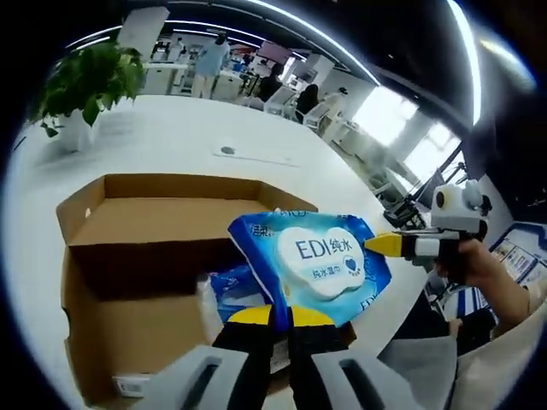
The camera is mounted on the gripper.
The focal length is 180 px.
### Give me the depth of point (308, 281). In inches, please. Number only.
5.1

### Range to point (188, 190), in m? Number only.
0.268

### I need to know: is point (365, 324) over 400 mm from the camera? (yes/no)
No

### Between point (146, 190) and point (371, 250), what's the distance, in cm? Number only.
34.0

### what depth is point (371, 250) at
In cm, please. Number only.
20.3

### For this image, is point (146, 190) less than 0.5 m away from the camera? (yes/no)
Yes

